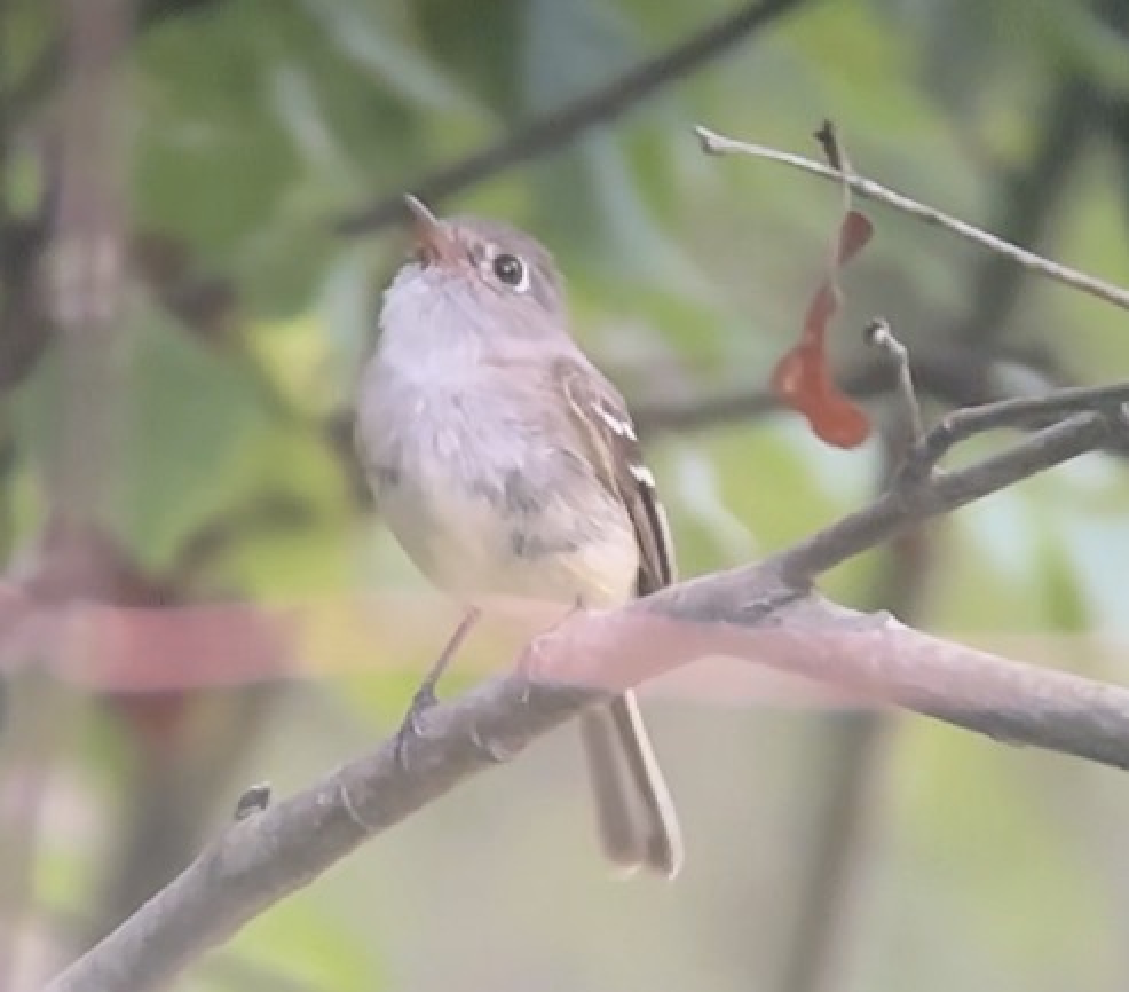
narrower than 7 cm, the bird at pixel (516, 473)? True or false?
true

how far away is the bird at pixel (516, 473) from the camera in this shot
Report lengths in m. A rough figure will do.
0.66 m

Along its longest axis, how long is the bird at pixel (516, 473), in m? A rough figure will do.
0.12 m

